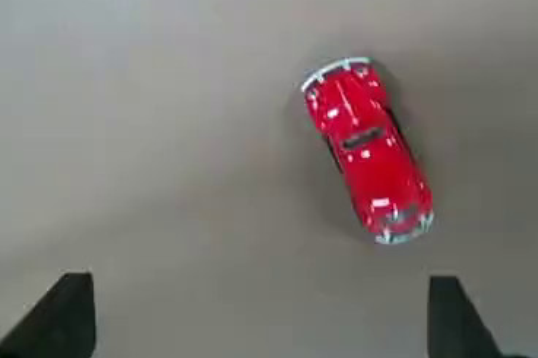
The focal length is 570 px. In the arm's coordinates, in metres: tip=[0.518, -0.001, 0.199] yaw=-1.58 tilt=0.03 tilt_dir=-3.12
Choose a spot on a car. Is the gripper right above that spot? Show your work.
Car: at (369, 149)
Where the gripper would land: (286, 129)
Offset right in the image ≈ 0.047 m
Offset up in the image ≈ -0.004 m
Image right, in the arm's axes = (cos(yaw), sin(yaw)) = (cos(-1.58), sin(-1.58)) = (-0.009, -1.000)
Image up, in the arm's axes = (-sin(yaw), cos(yaw)) = (1.000, -0.009)
Move = offset right × image right + offset up × image up = 0.047 × (-0.009, -1.000) + (-0.004) × (1.000, -0.009) = (-0.004, -0.047) m
New position = tip + move = (0.518, -0.001) + (-0.004, -0.047) = (0.514, -0.048) m
Length of the move = √((-0.004)² + (-0.047)²) = 0.047 m
Lined up (within 0.02 m)? 0.047 ≥ 0.02, so no
